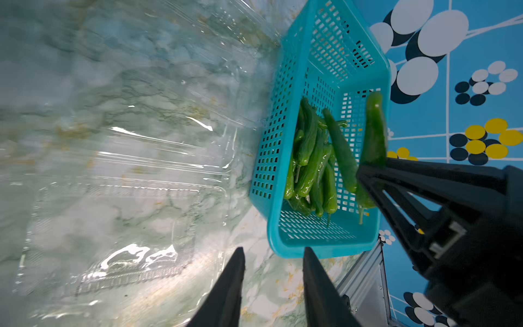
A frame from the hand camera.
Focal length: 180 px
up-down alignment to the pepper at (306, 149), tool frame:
Down by 2.6 cm
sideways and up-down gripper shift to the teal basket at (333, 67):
Right by 13.6 cm; up by 6.5 cm
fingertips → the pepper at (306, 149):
18.8 cm
